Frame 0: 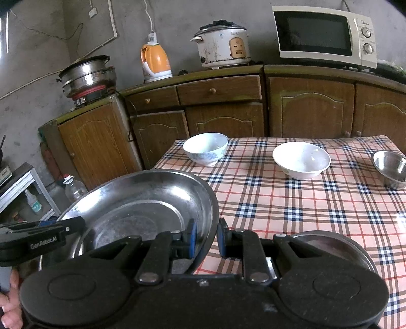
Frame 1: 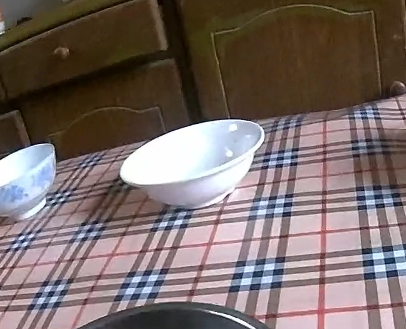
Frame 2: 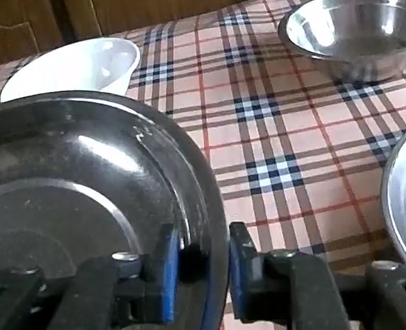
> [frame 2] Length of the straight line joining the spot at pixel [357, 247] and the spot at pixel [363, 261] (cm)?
It comes to 1.2 cm.
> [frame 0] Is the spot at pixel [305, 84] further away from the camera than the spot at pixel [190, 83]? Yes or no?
No.
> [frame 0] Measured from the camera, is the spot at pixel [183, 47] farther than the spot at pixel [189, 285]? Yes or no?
Yes.
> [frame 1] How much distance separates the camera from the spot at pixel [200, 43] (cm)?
79.0 cm, roughly.
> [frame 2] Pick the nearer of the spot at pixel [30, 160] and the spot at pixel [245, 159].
Closer: the spot at pixel [30, 160]
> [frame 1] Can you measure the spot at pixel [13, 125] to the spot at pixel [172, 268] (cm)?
Roughly 71.0 cm.
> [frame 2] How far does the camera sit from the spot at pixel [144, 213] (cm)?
17.8 cm from the camera.
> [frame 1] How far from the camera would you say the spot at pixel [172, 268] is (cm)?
I'd estimate 38.8 cm.
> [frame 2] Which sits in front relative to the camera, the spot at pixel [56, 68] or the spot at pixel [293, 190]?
The closer one is the spot at pixel [293, 190].
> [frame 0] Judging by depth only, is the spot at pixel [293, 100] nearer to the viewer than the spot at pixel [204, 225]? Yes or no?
No.
